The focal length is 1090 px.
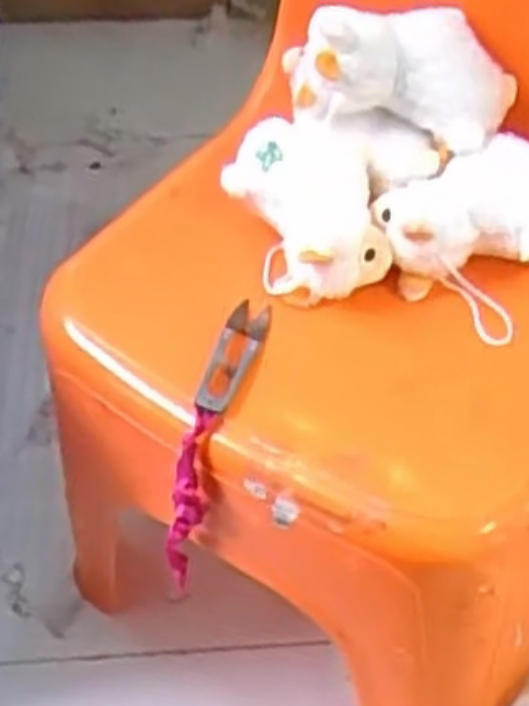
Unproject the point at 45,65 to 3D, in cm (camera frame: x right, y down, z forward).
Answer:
(-24.5, -32.2, 125.4)

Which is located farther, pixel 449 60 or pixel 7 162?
pixel 7 162

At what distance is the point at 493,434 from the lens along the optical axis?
586mm

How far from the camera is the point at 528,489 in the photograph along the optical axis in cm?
56.2

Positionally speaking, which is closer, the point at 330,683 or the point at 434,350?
the point at 434,350

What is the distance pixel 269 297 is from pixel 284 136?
0.346 ft

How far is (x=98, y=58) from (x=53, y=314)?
2.263ft

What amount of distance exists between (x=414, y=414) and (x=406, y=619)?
11.0cm

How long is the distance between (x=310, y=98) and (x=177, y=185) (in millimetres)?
106

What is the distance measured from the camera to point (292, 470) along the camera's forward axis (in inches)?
22.51

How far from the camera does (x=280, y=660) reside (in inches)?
33.04

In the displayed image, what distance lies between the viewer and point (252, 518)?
59.6cm

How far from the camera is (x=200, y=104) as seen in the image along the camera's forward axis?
3.977 ft

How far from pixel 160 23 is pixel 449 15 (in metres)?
0.74

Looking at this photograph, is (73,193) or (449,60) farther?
(73,193)

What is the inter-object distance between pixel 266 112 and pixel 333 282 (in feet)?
0.43

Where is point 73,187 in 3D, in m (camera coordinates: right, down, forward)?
(-0.201, -0.174, 1.172)

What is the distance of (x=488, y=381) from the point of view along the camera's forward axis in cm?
61.6

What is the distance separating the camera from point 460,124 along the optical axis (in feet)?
2.15

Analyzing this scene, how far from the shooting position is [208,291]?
67.7 cm

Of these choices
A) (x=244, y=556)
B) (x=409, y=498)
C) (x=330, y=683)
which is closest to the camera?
(x=409, y=498)

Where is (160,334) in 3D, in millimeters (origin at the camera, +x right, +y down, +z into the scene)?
(-64, -11, 682)

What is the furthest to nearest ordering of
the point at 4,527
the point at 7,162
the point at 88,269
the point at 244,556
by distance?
1. the point at 7,162
2. the point at 4,527
3. the point at 88,269
4. the point at 244,556
